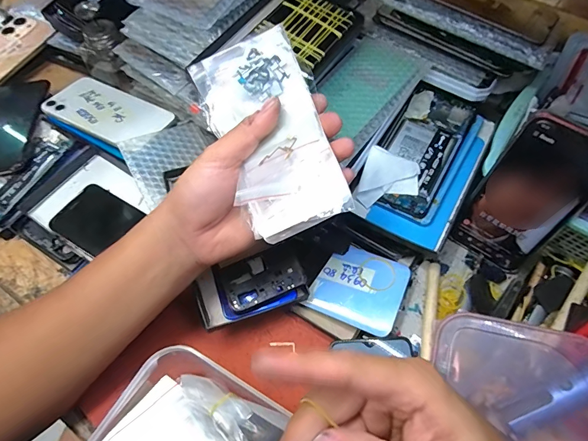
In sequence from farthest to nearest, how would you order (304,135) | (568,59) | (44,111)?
(44,111) > (568,59) > (304,135)

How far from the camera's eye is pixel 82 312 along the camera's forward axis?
28.4 centimetres

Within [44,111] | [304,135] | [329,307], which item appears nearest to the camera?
[304,135]

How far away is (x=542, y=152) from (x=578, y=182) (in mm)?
36

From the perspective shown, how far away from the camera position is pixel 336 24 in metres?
0.382

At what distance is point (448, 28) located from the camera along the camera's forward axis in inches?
14.60

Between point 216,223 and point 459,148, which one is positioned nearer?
point 216,223

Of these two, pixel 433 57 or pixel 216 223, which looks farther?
pixel 433 57

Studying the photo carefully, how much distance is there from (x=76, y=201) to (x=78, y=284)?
0.145 metres

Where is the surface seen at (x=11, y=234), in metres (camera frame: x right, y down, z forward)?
(-0.304, 0.016, 0.404)

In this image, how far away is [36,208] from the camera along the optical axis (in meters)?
0.404

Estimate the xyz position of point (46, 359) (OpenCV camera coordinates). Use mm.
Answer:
(-186, 104, 282)

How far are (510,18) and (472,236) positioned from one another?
22.1 centimetres

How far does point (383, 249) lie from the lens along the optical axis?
1.269ft

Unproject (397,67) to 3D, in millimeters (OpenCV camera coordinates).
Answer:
(111, -164, 401)

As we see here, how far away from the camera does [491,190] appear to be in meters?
0.346

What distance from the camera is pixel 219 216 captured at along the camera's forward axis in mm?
281

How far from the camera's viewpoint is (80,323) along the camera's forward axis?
284mm

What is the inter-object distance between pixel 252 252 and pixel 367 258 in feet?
0.369

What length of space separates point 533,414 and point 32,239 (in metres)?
0.491

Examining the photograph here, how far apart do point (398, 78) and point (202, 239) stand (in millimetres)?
266

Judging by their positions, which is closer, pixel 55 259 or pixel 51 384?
pixel 51 384

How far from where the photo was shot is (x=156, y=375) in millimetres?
298
